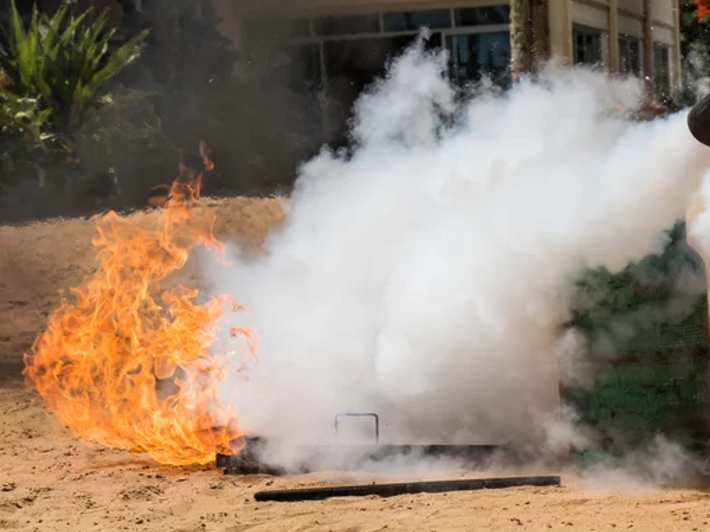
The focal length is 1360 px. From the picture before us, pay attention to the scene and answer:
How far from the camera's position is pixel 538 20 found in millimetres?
13333

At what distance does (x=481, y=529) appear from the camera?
5856mm

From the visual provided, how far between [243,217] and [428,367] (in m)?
8.07

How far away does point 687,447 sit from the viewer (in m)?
6.80

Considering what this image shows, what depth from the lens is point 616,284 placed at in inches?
268

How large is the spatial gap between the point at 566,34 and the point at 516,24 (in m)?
8.89

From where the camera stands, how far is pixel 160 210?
16.0 meters

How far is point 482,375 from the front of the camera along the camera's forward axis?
24.7 feet

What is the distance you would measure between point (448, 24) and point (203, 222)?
910 cm

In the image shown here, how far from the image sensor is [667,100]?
22.7 meters

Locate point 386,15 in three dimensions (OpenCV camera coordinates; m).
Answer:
(0.54, -4.24, 23.14)

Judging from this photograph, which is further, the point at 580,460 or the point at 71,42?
the point at 71,42

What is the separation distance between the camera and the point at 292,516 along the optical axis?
6275 mm

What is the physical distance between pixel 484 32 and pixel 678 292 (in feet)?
53.1

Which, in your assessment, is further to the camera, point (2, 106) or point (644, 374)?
point (2, 106)

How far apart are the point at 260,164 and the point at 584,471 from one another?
1240cm

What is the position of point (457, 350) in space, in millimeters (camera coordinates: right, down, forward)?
(567, 467, 7514)

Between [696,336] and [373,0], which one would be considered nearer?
[696,336]

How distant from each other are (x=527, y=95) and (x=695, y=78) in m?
24.2

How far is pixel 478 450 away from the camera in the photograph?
7.11m

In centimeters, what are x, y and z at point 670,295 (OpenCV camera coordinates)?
(157, 15, 678)

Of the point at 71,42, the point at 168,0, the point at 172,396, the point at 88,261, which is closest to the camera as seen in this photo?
the point at 172,396

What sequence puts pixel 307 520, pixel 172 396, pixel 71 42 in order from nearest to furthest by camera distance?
1. pixel 307 520
2. pixel 172 396
3. pixel 71 42
